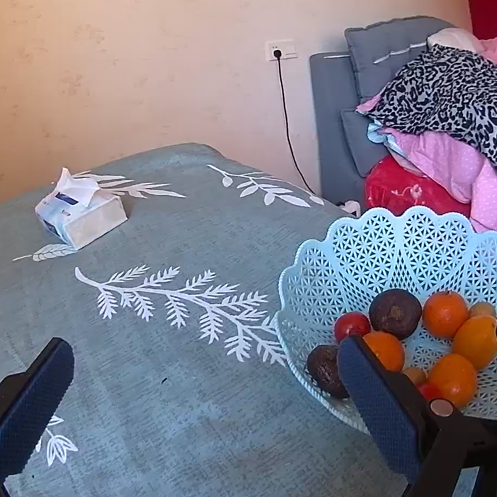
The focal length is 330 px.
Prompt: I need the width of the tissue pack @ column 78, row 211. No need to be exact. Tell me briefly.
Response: About 3 inches across.

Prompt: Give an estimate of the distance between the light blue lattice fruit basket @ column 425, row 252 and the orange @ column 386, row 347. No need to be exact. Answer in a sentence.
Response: That's roughly 5 inches.

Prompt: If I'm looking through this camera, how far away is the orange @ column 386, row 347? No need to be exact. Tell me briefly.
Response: Close to 7 inches.

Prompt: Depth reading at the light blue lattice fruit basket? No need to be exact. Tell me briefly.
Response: 10 inches, roughly.

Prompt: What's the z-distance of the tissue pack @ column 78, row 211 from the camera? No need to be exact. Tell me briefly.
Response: Roughly 16 inches.

